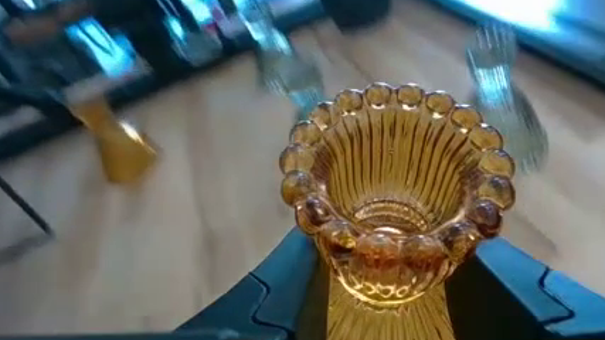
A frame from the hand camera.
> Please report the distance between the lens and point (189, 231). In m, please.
The camera is 0.42 meters from point (189, 231).
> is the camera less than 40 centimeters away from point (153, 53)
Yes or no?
No
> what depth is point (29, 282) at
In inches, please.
Close to 18 inches.
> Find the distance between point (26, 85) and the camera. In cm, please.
Somewhere near 67 centimeters.
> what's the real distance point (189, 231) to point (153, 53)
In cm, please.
I get 35 centimeters.
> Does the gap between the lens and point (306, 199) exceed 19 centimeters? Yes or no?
No
